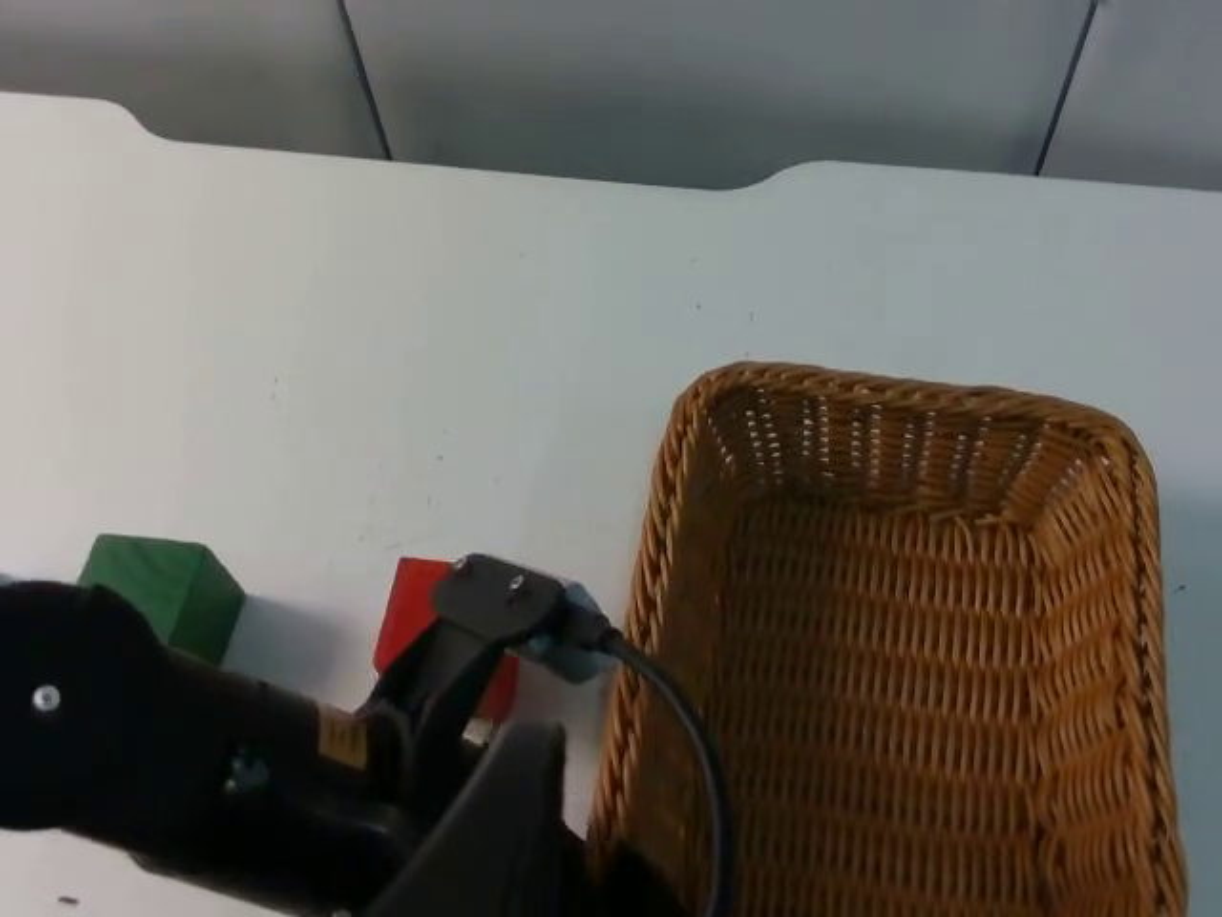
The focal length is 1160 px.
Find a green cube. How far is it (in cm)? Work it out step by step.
Location: (161, 595)
Edge pixels: (88, 554), (238, 617)
Span in the image = √((238 - 88)² + (617 - 554)²) = 163 px
Real span ≈ 6.8 cm
Distance from the camera = focal length × real span / span in the image = 1160 × 6.8 / 163 = 48.4 cm
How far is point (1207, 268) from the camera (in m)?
0.603
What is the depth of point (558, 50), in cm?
66.3
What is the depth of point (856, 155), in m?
0.684
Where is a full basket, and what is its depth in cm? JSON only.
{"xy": [900, 648], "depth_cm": 50.1}
